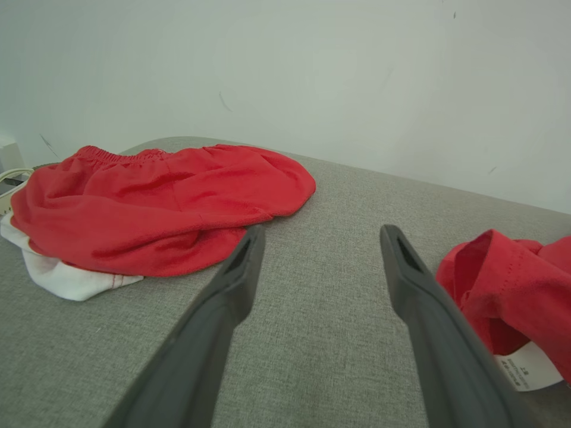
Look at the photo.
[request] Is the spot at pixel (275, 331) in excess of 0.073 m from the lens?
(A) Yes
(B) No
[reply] (A) Yes
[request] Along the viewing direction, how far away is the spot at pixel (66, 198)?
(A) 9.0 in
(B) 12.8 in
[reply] (A) 9.0 in
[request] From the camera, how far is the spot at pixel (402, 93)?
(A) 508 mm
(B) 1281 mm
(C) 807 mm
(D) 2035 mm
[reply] (A) 508 mm
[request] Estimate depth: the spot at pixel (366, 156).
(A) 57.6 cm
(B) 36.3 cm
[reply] (A) 57.6 cm
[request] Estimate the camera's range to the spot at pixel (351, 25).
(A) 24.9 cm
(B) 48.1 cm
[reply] (B) 48.1 cm
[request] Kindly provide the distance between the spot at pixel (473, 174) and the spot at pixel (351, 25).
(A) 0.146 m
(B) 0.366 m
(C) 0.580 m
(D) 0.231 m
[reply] (B) 0.366 m
